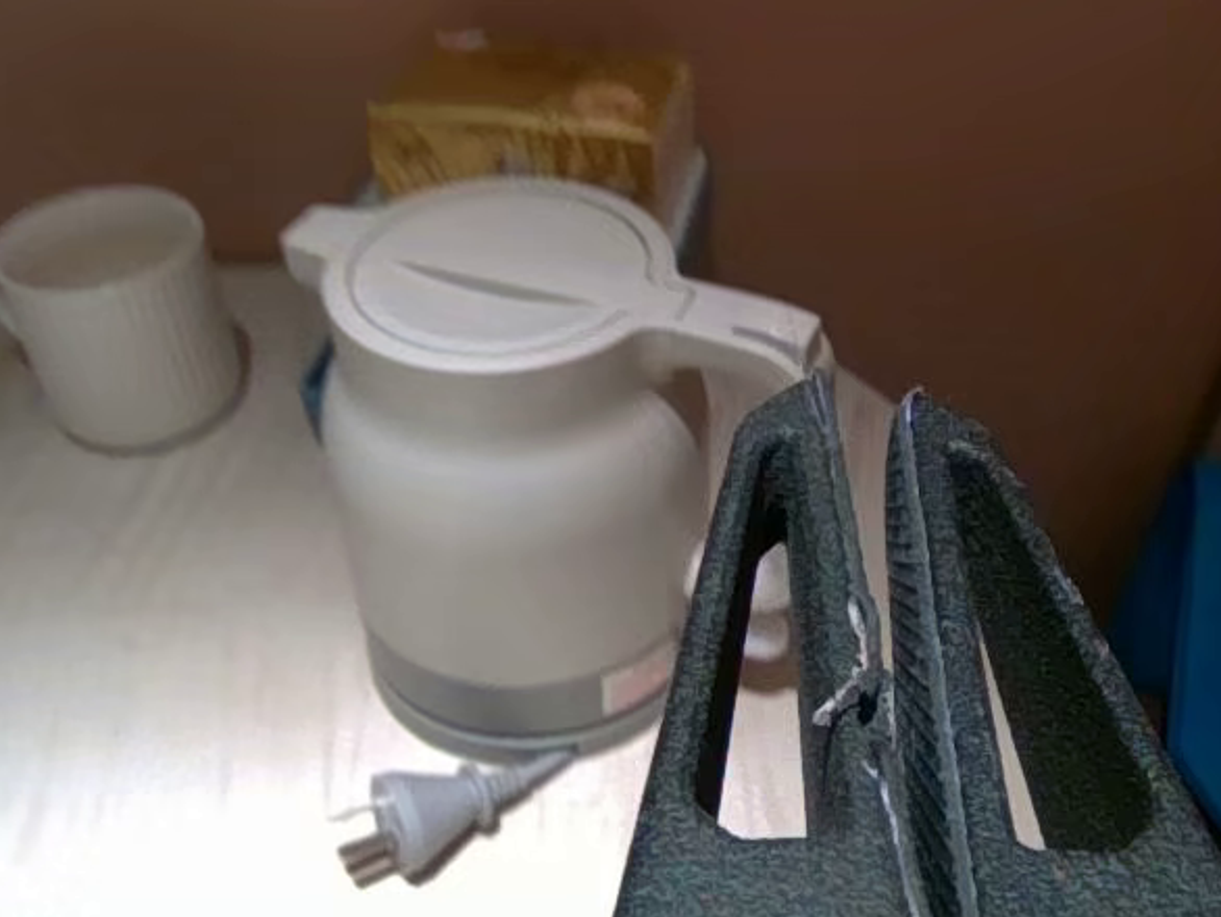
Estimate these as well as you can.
(1) In a left-right flipped copy of this picture, which side would the kettle @ (521, 317) be on relative to the plain white cup @ (132, 307), left or right?
Solution: left
(2) Which way, left or right in the camera view, would the kettle @ (521, 317) need to slide to close the horizontal gap with the plain white cup @ (132, 307)?
Solution: left
